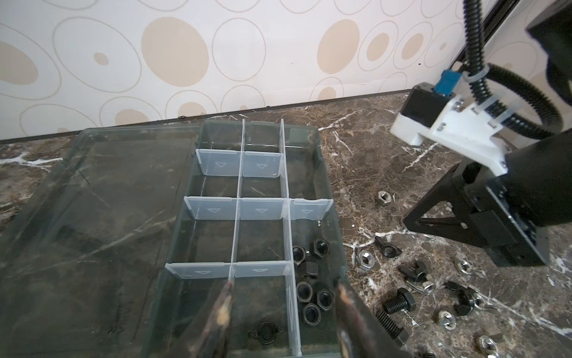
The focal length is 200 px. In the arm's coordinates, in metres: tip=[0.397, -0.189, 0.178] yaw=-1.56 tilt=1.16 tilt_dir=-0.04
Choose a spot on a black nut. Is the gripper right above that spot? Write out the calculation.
Black nut: pixel (320, 245)
Where the gripper would land: (267, 325)
Offset right in the picture ≈ 0.068 m
Offset up in the picture ≈ 0.085 m
Picture right, in the arm's axes = (cos(yaw), sin(yaw)) = (cos(-1.56), sin(-1.56)) = (0.011, -1.000)
Picture up, in the arm's axes = (-sin(yaw), cos(yaw)) = (1.000, 0.011)
Move = offset right * picture right + offset up * picture up = 0.068 * (0.011, -1.000) + 0.085 * (1.000, 0.011) = (0.086, -0.067) m
Goal = tip + move = (0.397, -0.189) + (0.086, -0.067) = (0.483, -0.256) m
Length of the move = sqrt(0.086^2 + (-0.067)^2) = 0.109 m
Lined up (within 0.02 m)? 0.109 >= 0.02, so no
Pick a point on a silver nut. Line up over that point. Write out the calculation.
Silver nut: pixel (445, 318)
Where the gripper would land: (267, 325)
Offset right in the picture ≈ 0.218 m
Offset up in the picture ≈ 0.009 m
Picture right, in the arm's axes = (cos(yaw), sin(yaw)) = (cos(-1.56), sin(-1.56)) = (0.011, -1.000)
Picture up, in the arm's axes = (-sin(yaw), cos(yaw)) = (1.000, 0.011)
Move = offset right * picture right + offset up * picture up = 0.218 * (0.011, -1.000) + 0.009 * (1.000, 0.011) = (0.011, -0.218) m
Goal = tip + move = (0.397, -0.189) + (0.011, -0.218) = (0.408, -0.407) m
Length of the move = sqrt(0.011^2 + (-0.218)^2) = 0.218 m
Lined up already (within 0.02 m)? 0.218 >= 0.02, so no
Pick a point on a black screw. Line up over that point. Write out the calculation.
Black screw: pixel (404, 301)
Where the gripper would land: (267, 325)
Offset right in the picture ≈ 0.163 m
Offset up in the picture ≈ 0.023 m
Picture right, in the arm's axes = (cos(yaw), sin(yaw)) = (cos(-1.56), sin(-1.56)) = (0.011, -1.000)
Picture up, in the arm's axes = (-sin(yaw), cos(yaw)) = (1.000, 0.011)
Move = offset right * picture right + offset up * picture up = 0.163 * (0.011, -1.000) + 0.023 * (1.000, 0.011) = (0.025, -0.163) m
Goal = tip + move = (0.397, -0.189) + (0.025, -0.163) = (0.422, -0.352) m
Length of the move = sqrt(0.025^2 + (-0.163)^2) = 0.165 m
Lined up already (within 0.02 m)? 0.165 >= 0.02, so no
